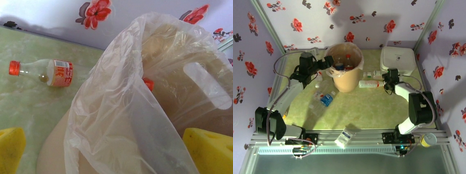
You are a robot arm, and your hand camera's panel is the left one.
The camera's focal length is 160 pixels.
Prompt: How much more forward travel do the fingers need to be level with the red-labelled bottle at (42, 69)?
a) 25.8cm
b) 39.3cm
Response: a

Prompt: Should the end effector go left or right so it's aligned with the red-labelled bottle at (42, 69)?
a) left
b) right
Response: a

